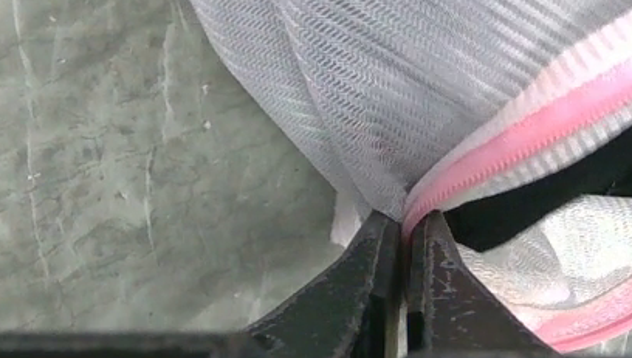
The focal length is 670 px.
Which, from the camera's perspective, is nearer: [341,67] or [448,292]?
[448,292]

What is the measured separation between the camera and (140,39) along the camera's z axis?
16.1 cm

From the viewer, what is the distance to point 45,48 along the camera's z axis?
6.10 inches

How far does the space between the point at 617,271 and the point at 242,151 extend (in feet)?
0.338

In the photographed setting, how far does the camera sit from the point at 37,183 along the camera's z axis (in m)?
0.161

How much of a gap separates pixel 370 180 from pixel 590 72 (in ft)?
0.168

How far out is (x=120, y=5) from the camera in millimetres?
158

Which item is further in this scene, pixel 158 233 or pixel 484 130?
pixel 158 233

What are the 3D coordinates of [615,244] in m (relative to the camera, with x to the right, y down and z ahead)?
(0.076, 0.017, 0.162)

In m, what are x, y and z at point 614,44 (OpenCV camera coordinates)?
(0.050, -0.023, 0.106)

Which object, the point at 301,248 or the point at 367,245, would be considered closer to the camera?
the point at 367,245

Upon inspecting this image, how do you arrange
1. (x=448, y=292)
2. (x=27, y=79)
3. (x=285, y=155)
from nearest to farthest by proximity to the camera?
(x=448, y=292) < (x=27, y=79) < (x=285, y=155)

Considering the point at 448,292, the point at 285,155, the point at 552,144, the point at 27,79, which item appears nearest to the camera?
the point at 448,292

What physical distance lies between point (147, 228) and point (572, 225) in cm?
10.3

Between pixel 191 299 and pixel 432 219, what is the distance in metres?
0.077

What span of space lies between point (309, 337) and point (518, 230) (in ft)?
0.275

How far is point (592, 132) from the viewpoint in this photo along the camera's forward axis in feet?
0.374

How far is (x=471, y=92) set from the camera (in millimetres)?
120

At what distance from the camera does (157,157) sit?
16.8cm

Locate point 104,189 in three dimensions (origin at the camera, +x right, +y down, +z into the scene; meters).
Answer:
(-0.048, 0.002, 0.166)

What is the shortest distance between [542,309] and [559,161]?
0.220 feet

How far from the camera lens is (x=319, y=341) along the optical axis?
7.8 cm

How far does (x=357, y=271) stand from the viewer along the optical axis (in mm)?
102
